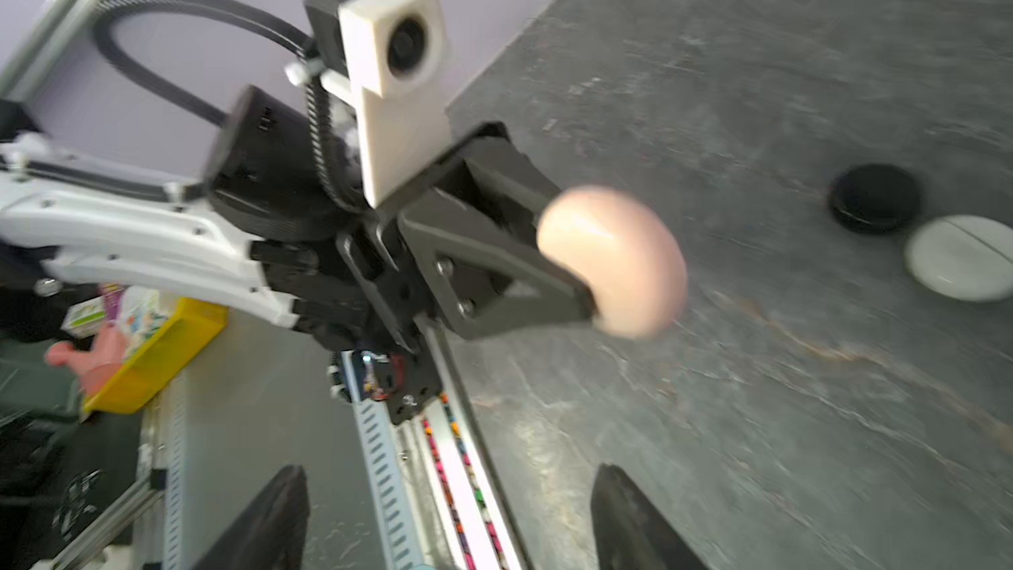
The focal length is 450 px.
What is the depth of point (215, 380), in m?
0.717
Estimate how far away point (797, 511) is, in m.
0.285
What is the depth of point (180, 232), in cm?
29.7
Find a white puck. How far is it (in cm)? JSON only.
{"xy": [969, 257], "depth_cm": 27.6}
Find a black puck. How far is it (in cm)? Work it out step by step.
Location: (874, 197)
Opposite edges: (874, 163), (874, 235)
Size in the image = 235 - 163 = 72 px
Actual size ~ 5.0 cm
Depth = focal length * actual size / size in the image = 450 * 5.0 / 72 = 31.2 cm
